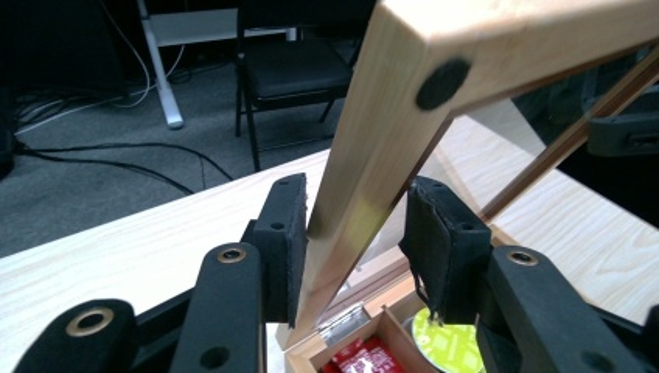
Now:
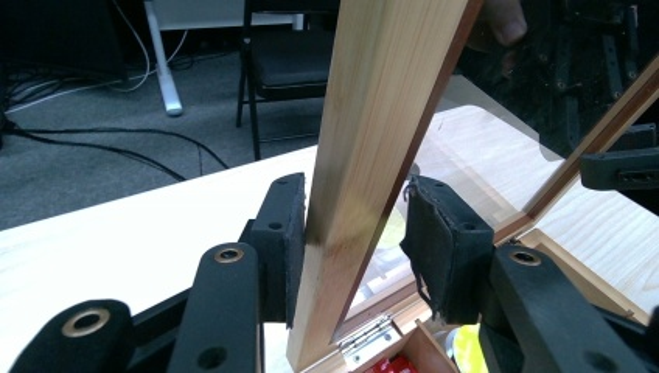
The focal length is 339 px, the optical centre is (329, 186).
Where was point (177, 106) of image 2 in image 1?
[178, 119]
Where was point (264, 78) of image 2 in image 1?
[260, 90]
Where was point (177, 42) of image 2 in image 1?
[175, 57]
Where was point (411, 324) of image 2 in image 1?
[378, 309]
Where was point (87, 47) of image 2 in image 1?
[90, 67]
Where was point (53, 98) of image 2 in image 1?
[59, 118]
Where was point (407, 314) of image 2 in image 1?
[375, 301]
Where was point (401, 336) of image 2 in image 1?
[370, 319]
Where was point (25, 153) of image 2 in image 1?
[36, 172]
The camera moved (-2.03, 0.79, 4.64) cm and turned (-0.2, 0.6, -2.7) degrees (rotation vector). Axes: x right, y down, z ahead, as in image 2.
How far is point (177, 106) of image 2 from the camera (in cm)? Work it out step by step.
In image 1: (178, 119)
Lens distortion: small
With the camera's turn undone = (178, 119) rotated by (0.2, -0.6, 2.7) degrees = (177, 110)
Parallax in y = 110 − 106 = 4 px, too small to triangulate
Depth by eye ≈ 153.8 cm
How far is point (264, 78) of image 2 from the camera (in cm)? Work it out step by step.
In image 1: (260, 90)
Lens distortion: small
With the camera's turn undone = (260, 90) rotated by (0.2, -0.6, 2.7) degrees = (261, 85)
Parallax in y = 85 − 78 = 7 px, too small to triangulate
Depth by eye ≈ 104.5 cm
